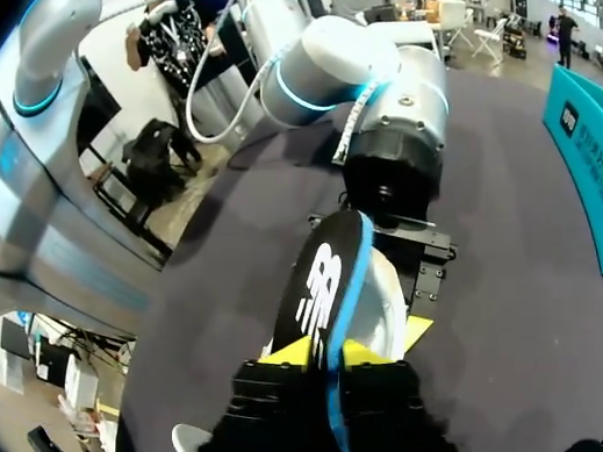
The spot at (x=156, y=202) is at a depth of 207.7 cm.
The distance from the camera to the spot at (x=263, y=155) comes out to 43.9 cm.
The spot at (x=394, y=81) appears at a camera distance of 22.3 cm.
The segment joining the spot at (x=295, y=191) and the spot at (x=263, y=155) has a length of 13.5 cm.
Along the viewing axis, the spot at (x=295, y=191) lies beyond the spot at (x=383, y=223) by 16.0 cm.
